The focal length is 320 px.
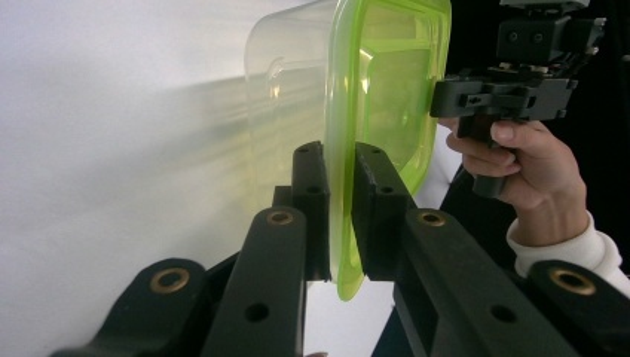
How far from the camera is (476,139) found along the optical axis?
0.268 m

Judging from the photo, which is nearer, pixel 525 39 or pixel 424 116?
pixel 424 116

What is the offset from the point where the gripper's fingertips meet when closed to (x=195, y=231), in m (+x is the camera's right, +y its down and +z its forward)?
(-0.055, 0.018, 0.010)

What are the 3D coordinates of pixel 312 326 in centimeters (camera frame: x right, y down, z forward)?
(-0.1, 7.5, 16.3)

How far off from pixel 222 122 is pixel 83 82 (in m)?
0.053

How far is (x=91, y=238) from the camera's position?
0.306ft

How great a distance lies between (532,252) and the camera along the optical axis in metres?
0.314

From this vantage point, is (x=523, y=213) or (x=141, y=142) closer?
(x=141, y=142)

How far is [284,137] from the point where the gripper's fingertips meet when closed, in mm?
56

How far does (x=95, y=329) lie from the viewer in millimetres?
90

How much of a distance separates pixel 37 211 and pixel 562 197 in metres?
0.351

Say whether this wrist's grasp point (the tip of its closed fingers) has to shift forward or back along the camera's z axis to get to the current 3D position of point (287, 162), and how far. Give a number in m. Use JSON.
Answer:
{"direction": "forward", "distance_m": 0.043}

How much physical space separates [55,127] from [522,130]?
0.260m

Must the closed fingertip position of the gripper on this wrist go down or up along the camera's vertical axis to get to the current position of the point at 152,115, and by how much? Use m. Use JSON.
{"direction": "up", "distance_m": 0.025}

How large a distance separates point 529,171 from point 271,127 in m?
0.225

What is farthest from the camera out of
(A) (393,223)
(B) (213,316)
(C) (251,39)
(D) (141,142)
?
(C) (251,39)

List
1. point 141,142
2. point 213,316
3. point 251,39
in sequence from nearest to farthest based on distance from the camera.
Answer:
1. point 213,316
2. point 141,142
3. point 251,39

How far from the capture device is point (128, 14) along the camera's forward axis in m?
0.118

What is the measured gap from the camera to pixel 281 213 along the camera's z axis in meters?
0.077

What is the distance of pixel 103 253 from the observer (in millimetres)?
95

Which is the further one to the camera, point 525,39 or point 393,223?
point 525,39

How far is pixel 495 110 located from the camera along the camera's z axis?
0.220 meters

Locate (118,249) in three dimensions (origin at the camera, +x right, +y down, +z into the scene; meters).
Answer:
(-0.061, 0.022, 0.098)

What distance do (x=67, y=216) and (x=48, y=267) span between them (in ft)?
0.046

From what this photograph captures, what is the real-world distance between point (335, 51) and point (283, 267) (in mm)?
69

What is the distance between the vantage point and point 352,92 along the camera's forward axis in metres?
0.102

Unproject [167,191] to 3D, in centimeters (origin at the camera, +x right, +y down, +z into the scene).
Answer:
(-5.3, 0.4, 11.6)
